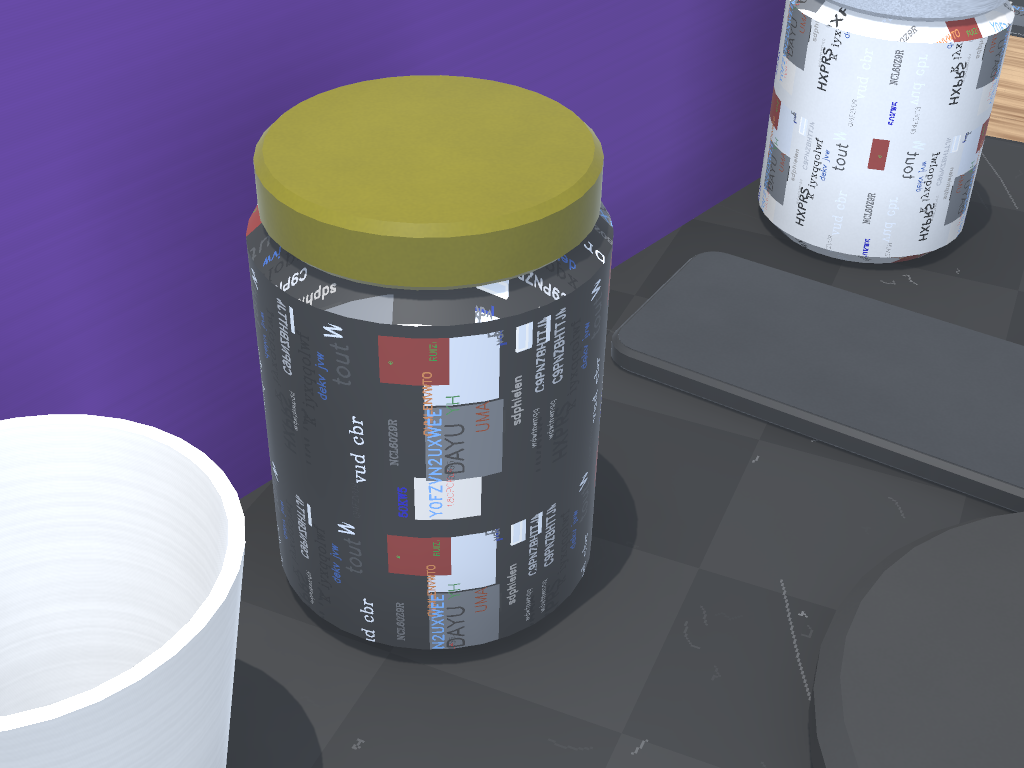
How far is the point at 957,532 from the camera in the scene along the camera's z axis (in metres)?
0.340

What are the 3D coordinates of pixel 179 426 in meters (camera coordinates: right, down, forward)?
(-0.083, 0.011, 0.343)

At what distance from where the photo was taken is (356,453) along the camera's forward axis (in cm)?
29.0

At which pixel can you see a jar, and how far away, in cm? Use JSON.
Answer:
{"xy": [431, 353], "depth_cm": 27.2}

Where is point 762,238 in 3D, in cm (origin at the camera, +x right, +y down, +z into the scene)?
(9.0, -5.2, 49.3)

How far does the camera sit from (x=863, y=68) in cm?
43.6

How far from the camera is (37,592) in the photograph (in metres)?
0.288

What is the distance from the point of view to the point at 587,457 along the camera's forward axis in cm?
31.7

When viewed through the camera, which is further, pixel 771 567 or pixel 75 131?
pixel 771 567

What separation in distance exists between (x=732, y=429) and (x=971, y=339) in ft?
0.287

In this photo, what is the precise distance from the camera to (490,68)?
379 mm

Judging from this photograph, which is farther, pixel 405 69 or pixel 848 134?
pixel 848 134

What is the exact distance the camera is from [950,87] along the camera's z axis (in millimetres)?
437

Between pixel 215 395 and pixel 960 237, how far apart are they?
0.938ft

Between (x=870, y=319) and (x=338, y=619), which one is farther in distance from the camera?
(x=870, y=319)

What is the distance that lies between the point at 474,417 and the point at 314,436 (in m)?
0.037

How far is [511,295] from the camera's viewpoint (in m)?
0.272

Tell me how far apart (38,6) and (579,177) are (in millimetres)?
111
